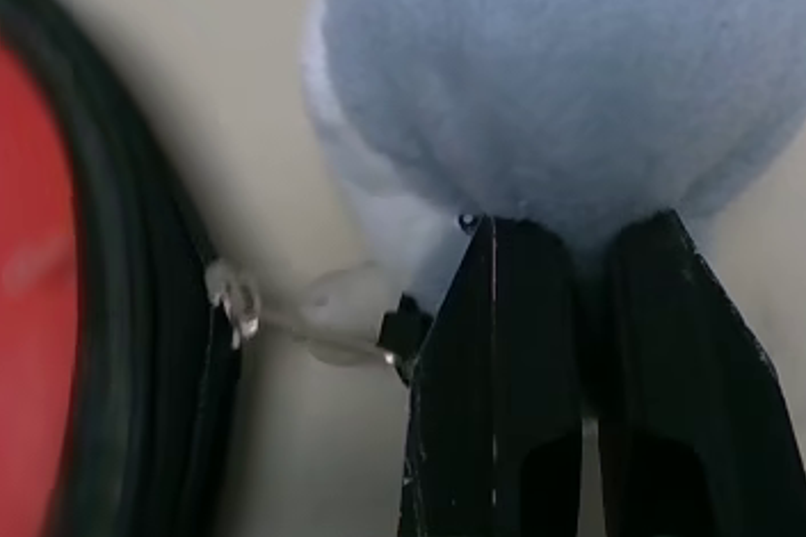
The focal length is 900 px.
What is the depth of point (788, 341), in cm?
14.3
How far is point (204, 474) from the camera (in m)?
0.121
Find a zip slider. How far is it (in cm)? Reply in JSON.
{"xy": [229, 286], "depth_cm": 13.5}
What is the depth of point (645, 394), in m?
0.086
